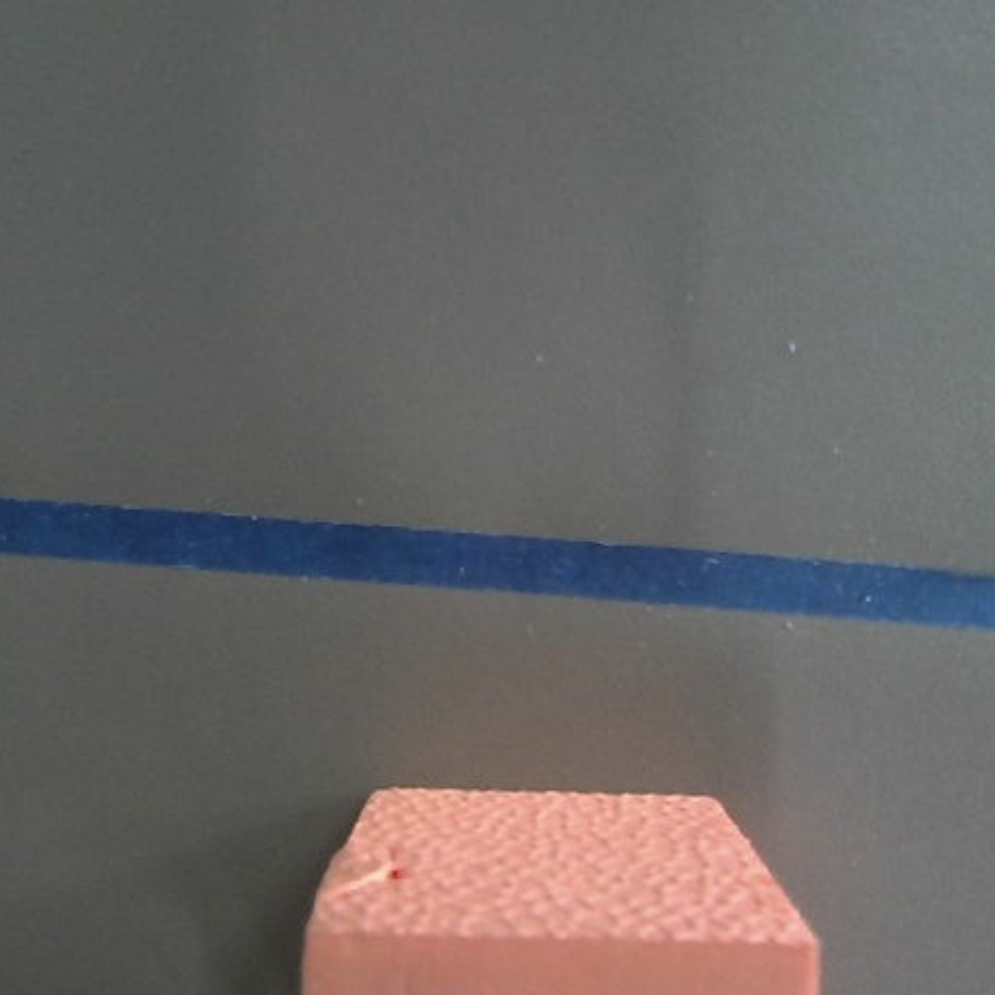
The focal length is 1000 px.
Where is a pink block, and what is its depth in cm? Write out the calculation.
Pixel: (473, 912)
Edges: (314, 910), (794, 910)
Apparent size = 794 - 314 = 480 px
Real size: about 5.9 cm
Distance = focal length * real size / apparent size = 1000 * 5.9 / 480 = 12.3 cm
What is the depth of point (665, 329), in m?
0.173
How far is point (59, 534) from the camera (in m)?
0.173
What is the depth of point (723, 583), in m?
0.173
